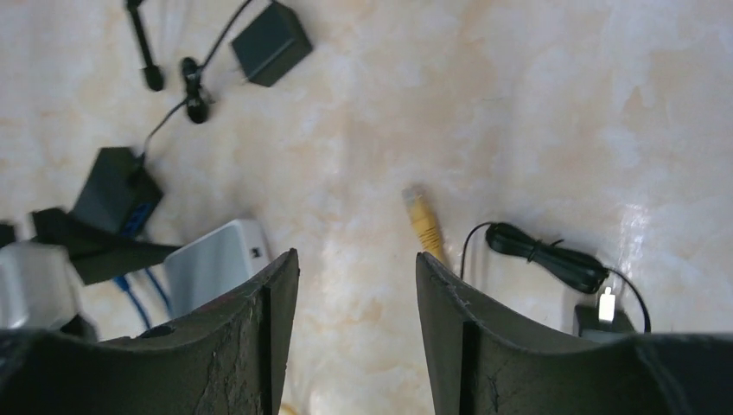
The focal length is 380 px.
### Does pixel (664, 266) lie beyond 6 inches of the camera? Answer yes or no.
yes

### Distance of pixel (635, 46) from the lens, in inches?
7.5 inches

### How far apart are pixel (664, 266) and pixel (195, 118) in real space, point to point, in inches?
13.4 inches

